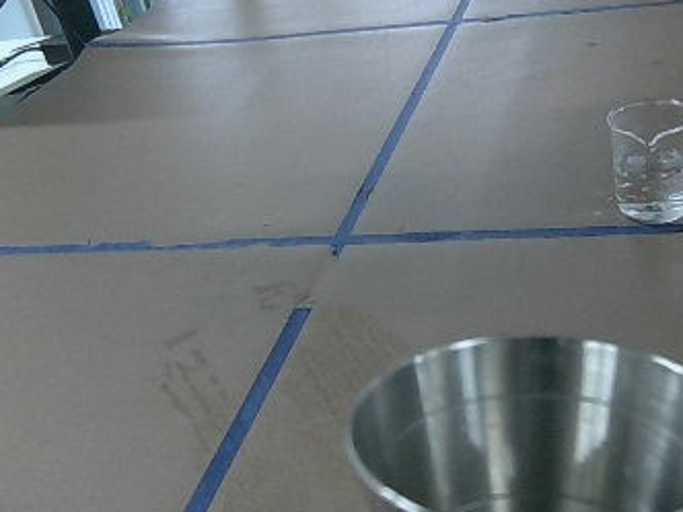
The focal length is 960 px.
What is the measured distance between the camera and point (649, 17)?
0.825 metres

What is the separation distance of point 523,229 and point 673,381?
0.341m

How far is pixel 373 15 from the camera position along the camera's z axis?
0.983 metres

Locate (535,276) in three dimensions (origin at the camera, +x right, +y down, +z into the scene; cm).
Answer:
(10.6, 1.1, 51.7)

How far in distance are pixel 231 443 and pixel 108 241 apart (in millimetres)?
249

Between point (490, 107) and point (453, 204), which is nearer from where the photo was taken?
point (453, 204)

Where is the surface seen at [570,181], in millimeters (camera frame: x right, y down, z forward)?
(146, -47, 599)

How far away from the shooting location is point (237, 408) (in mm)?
478

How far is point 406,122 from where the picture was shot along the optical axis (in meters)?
0.735

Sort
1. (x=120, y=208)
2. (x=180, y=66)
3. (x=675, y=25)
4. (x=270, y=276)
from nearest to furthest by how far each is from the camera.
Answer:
1. (x=270, y=276)
2. (x=120, y=208)
3. (x=675, y=25)
4. (x=180, y=66)

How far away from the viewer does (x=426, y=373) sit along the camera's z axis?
241mm

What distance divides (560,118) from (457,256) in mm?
192

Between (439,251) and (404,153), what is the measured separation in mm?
146

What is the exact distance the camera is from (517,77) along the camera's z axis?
0.768 meters

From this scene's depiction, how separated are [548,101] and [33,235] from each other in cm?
38.2

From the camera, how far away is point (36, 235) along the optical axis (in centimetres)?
69.3

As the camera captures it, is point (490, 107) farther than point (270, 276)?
Yes

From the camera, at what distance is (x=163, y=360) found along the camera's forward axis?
0.527 m

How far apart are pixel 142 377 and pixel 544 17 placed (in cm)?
54.5

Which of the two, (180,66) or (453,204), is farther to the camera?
(180,66)

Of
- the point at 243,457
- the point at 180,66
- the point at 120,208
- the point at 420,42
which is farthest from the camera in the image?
the point at 180,66

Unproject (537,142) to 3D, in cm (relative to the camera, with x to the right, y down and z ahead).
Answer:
(13.7, -7.9, 65.8)

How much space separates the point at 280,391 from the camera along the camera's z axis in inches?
18.90
